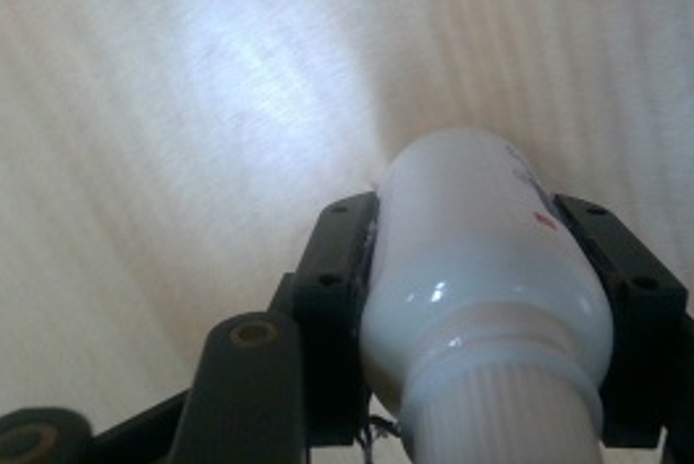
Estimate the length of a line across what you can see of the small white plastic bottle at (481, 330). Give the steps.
Physical size ≈ 3.3 cm
Edge pixels: (359, 332), (611, 329)
Size in the image = √((611 − 359)² + (332 − 329)²) = 252 px
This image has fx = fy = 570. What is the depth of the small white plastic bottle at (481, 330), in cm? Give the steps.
Depth = focal length × physical size / size in the image = 570 × 3.3 / 252 = 7.5 cm
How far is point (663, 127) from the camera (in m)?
0.122
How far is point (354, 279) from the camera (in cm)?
8.0
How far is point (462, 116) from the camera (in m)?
0.123
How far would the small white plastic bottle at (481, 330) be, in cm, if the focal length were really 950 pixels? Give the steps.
Depth = focal length × physical size / size in the image = 950 × 3.3 / 252 = 12.4 cm
